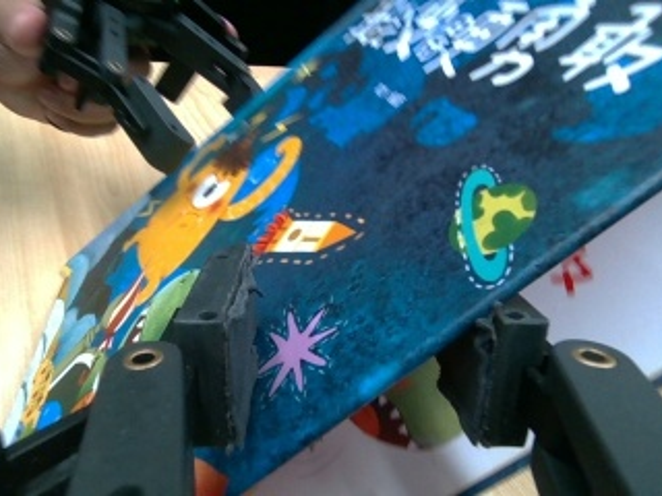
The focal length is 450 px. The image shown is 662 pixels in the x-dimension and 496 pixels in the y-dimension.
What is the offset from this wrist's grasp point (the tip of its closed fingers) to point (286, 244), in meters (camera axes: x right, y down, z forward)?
(-0.015, -0.007, 0.025)

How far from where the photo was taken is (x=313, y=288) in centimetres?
10.8

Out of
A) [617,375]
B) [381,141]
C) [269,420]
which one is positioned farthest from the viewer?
[381,141]

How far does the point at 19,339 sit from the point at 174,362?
228 millimetres

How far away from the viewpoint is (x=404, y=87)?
151 mm

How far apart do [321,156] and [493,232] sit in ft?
0.30

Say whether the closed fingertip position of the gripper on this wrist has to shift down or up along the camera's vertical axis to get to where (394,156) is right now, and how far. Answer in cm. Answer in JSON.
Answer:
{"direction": "up", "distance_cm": 3.2}

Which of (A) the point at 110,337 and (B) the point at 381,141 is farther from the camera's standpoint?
(A) the point at 110,337

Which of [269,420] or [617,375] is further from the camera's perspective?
[269,420]

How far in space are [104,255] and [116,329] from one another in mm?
75

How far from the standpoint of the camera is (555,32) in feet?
0.35

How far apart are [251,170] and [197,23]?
5.15 inches

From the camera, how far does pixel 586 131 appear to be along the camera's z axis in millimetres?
84

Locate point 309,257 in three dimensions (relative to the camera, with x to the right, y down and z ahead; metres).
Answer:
(-0.006, 0.002, 0.120)

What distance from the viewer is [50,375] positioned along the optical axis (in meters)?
0.20

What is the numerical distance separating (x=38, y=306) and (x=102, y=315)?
0.08 meters

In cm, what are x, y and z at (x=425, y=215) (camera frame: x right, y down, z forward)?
(1.9, -0.7, 9.6)

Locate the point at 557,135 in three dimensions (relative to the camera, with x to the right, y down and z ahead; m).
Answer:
(0.042, -0.021, 0.087)

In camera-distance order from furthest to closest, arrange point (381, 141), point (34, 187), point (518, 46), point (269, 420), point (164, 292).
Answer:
point (34, 187) > point (164, 292) > point (381, 141) > point (518, 46) > point (269, 420)

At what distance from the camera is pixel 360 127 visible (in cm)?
15.7

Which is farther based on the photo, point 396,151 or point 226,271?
point 396,151

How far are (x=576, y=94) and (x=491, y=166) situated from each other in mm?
21

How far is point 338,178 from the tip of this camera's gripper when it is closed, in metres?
0.04

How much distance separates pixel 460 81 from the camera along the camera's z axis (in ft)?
0.41

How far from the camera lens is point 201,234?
0.19 metres

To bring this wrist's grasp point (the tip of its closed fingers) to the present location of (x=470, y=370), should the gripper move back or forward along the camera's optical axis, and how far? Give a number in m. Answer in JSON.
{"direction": "back", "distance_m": 0.033}

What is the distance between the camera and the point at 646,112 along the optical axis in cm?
7.9
